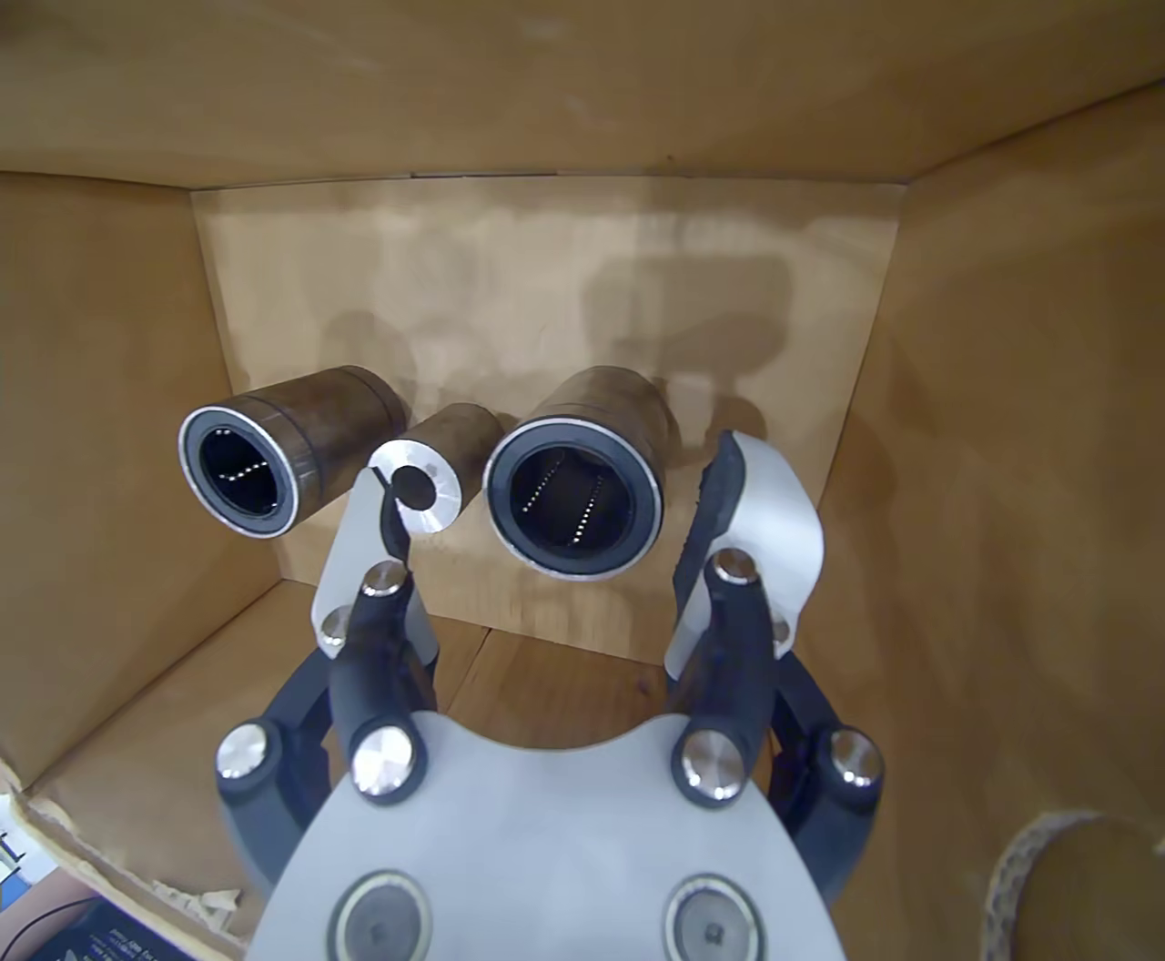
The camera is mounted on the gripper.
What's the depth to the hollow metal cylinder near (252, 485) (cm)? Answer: 16.5 centimetres
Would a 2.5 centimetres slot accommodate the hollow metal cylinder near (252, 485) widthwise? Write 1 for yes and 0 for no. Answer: 0
